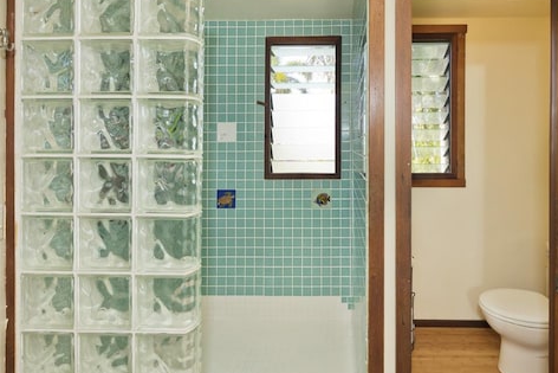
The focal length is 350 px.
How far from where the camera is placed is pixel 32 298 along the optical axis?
1.28 metres

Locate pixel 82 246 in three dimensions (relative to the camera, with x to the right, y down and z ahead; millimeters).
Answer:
(-672, 206, 1255)

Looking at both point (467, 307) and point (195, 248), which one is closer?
point (195, 248)

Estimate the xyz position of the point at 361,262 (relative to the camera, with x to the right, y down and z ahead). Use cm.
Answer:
(42, 38, 178)

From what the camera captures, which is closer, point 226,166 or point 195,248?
point 195,248

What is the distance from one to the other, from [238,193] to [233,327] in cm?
95

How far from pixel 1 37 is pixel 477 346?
2.95 m

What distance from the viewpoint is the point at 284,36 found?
2.44 m

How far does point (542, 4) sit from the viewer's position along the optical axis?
217cm

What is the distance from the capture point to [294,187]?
98.1 inches

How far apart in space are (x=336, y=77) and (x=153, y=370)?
6.58ft

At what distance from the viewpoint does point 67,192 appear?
1.26 metres

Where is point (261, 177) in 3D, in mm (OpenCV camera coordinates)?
(-116, -69, 2506)

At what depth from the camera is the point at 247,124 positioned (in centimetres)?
250

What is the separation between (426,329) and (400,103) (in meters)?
2.07

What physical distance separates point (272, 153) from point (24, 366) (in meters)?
1.73

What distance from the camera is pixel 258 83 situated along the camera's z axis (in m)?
2.48

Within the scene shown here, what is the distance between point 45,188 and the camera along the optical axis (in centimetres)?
127

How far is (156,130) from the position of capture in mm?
1217

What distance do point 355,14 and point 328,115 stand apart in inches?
26.7

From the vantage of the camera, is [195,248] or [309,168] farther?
[309,168]
